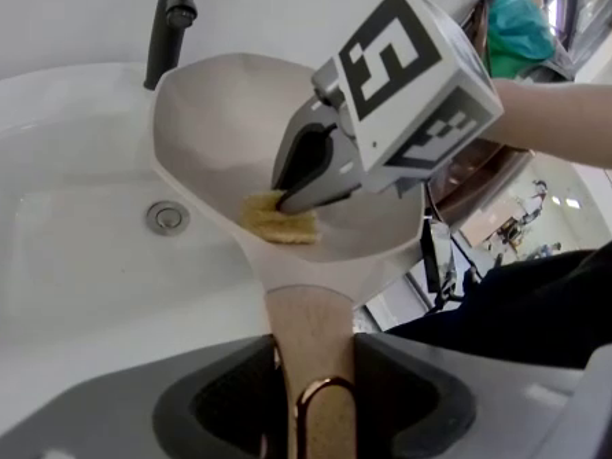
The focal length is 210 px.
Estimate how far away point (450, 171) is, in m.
0.398
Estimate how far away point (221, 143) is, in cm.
23.3
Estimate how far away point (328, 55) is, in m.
0.361
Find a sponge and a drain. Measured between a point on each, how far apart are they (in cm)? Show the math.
Sponge: pixel (275, 223), depth ≈ 20.2 cm
Drain: pixel (163, 213), depth ≈ 27.1 cm
Difference in the image plane ≈ 18.5 cm
Depth difference = 27.1 − 20.2 = 6.9 cm
Total distance = √(difference in the image plane² + depth difference²) = √(18.5² + 6.9²) = 19.7 cm
